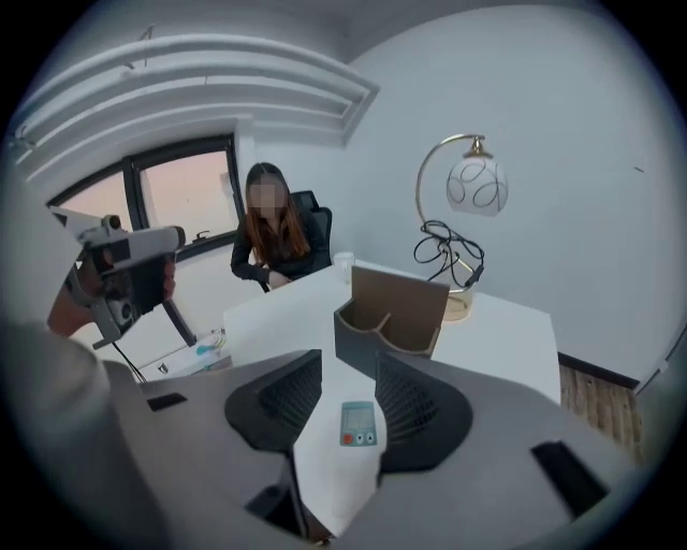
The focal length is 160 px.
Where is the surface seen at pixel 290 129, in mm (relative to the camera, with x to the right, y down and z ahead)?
(-470, -1209, 1060)

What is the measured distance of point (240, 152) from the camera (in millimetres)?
875

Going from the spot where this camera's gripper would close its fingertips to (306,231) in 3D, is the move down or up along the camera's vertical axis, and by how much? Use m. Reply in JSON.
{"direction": "up", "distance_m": 0.295}

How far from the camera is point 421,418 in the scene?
0.210 ft

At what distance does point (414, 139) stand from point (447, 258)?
3.655ft

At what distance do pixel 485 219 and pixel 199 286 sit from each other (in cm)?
226.0

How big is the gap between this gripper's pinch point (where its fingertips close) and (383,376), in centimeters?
3.7

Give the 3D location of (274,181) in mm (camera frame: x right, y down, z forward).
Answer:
(-338, -434, 666)

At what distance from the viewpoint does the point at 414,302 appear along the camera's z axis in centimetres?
21.7

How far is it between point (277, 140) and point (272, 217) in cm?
84.6

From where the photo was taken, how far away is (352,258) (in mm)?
548

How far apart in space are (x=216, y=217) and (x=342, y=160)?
129.9 cm

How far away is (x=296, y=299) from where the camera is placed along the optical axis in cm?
50.7

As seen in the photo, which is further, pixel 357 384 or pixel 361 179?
pixel 361 179

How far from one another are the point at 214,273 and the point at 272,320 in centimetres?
128.3

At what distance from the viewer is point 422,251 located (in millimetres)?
1234

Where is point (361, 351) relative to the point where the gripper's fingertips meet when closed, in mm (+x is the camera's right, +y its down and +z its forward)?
(30, 71, 137)

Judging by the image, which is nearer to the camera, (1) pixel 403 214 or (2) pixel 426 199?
(2) pixel 426 199

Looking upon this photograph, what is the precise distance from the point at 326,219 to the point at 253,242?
589mm

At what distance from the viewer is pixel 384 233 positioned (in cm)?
144.8

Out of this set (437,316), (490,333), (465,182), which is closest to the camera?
(437,316)

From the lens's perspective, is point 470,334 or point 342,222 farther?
point 342,222

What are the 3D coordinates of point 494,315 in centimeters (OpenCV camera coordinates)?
(37.5, 10.6, 32.2)

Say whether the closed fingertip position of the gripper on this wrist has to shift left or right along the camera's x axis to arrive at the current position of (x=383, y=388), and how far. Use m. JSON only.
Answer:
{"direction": "right", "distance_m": 0.033}

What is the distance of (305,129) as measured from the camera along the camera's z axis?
1133mm

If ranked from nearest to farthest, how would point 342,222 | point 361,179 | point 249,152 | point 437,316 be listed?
point 437,316 < point 249,152 < point 361,179 < point 342,222

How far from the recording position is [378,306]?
10.22 inches
